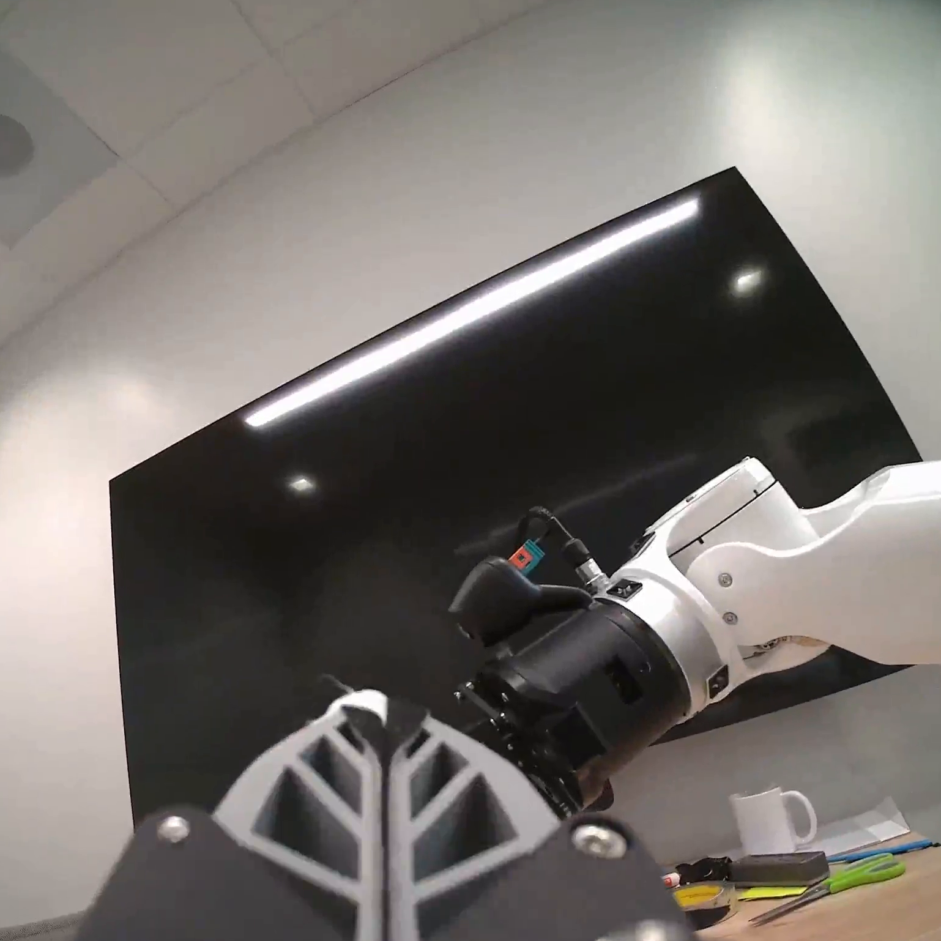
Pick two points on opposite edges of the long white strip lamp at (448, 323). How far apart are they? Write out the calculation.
Real size ≈ 106.4 cm
Endpoints: (246, 423), (697, 201)
Apparent size = √((697 - 246)² + (423 - 201)²) = 503 px
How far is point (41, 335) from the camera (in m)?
2.258
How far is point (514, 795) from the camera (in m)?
0.088
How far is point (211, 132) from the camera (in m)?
1.814
